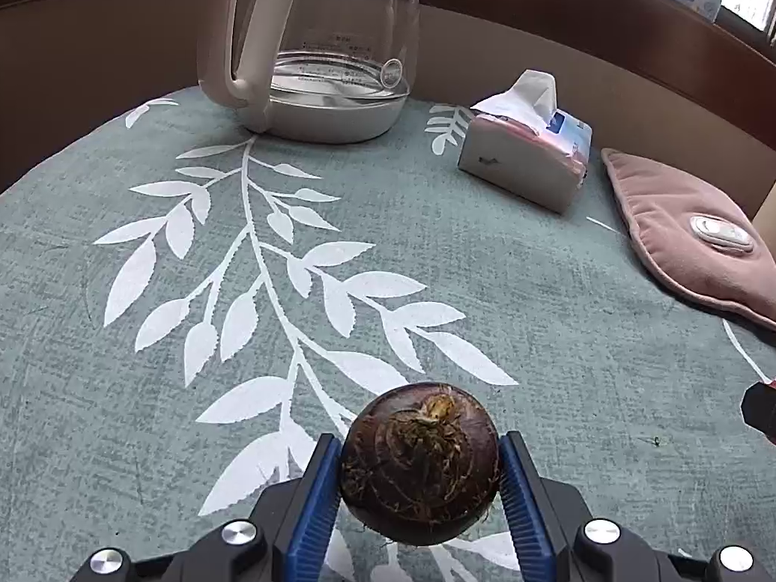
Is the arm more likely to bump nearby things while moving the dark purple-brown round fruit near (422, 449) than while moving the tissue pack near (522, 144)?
No
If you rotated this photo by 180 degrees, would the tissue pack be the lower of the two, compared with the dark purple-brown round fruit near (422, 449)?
Yes
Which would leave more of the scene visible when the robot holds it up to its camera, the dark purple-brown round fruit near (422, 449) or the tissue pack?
The dark purple-brown round fruit
